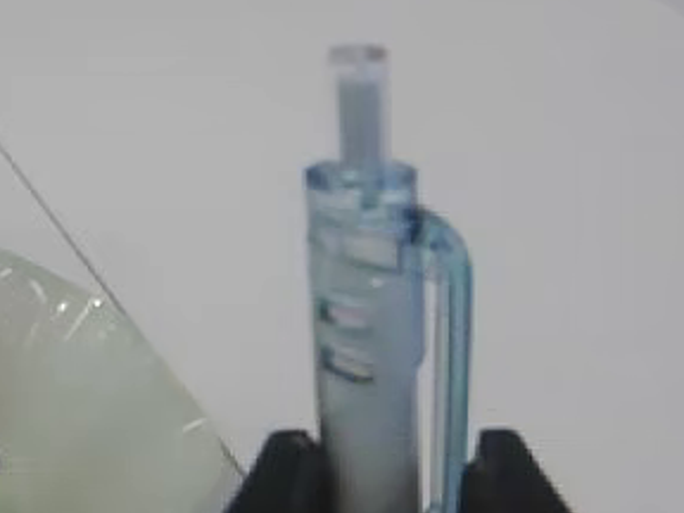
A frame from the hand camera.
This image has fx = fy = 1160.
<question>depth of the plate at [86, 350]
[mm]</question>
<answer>388 millimetres</answer>
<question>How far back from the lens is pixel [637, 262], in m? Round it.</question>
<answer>0.60 metres</answer>
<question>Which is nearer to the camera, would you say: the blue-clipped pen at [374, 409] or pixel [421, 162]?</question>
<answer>the blue-clipped pen at [374, 409]</answer>
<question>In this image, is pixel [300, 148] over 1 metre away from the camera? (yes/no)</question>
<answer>no</answer>
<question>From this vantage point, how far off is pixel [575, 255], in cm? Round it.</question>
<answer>59 centimetres</answer>
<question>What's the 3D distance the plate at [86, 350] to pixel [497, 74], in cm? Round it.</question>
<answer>44 centimetres</answer>
